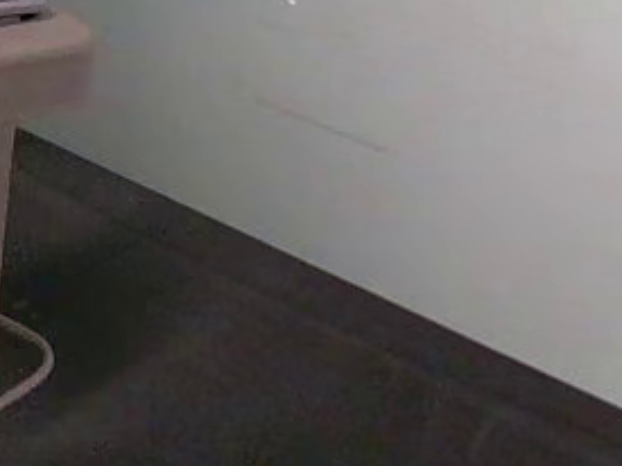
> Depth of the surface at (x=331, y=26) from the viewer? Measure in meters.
0.729 m.
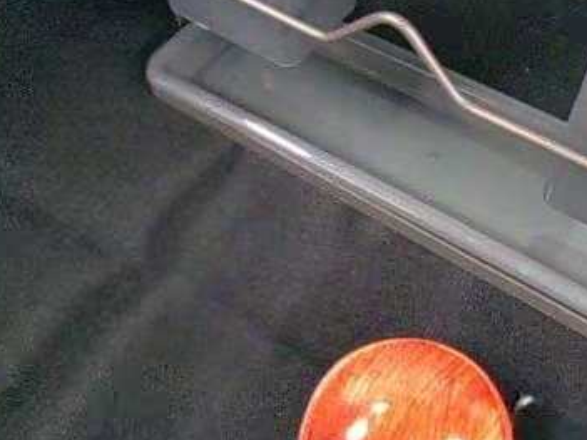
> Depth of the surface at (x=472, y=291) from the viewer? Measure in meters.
0.228 m.
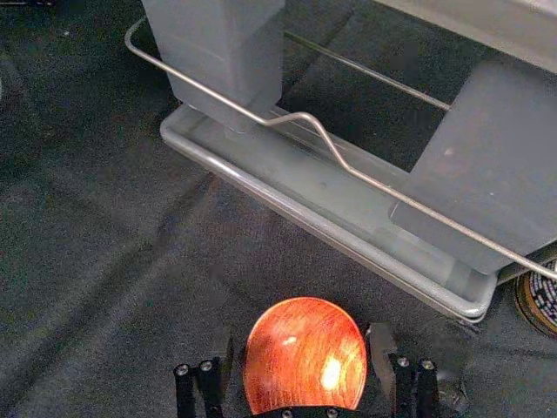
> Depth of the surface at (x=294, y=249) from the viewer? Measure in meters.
0.220 m.
